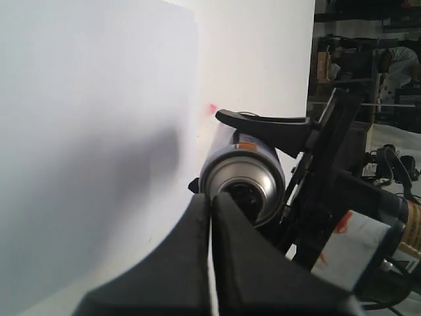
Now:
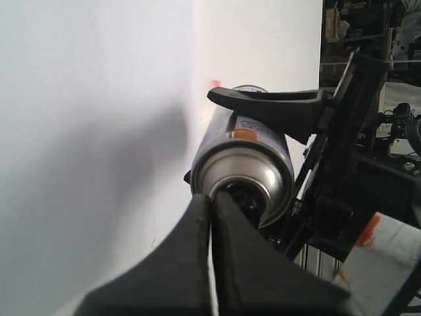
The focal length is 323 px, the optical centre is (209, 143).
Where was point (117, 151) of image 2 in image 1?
[122, 158]
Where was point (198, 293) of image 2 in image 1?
on the gripper
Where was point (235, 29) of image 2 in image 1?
[230, 63]
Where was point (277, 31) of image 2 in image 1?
[268, 68]
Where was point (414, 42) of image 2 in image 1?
[400, 88]
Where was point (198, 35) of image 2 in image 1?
[198, 66]
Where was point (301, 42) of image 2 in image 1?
[290, 79]
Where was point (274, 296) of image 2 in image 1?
on the gripper
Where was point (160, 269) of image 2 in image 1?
on the gripper
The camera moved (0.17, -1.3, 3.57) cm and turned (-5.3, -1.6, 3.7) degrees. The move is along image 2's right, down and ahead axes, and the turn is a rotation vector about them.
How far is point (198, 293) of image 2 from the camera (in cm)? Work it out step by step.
In image 1: it moves with the camera, so can't triangulate
Depth by eye ≈ 5.6 cm
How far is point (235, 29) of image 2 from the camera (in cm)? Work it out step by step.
In image 1: (230, 63)
Lens distortion: small
Without the rotation = (230, 63) rotated by (5.3, 1.6, -3.7) degrees = (233, 29)
Parallax in x = 233 − 235 = -2 px, too small to triangulate
Depth by eye ≈ 35.1 cm
